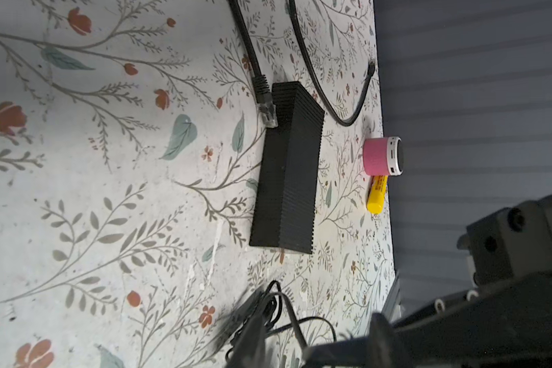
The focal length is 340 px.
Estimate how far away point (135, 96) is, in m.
0.191
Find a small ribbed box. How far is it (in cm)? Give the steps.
Pixel: (291, 151)
Edge pixels: (280, 247), (303, 86)
Apparent size = sqrt((303 - 280)^2 + (247 - 86)^2) = 163 px
True size ≈ 13.7 cm
Depth = focal length * true size / apparent size = 340 * 13.7 / 163 = 28.6 cm
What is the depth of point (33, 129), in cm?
14.5
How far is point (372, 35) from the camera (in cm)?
69.1
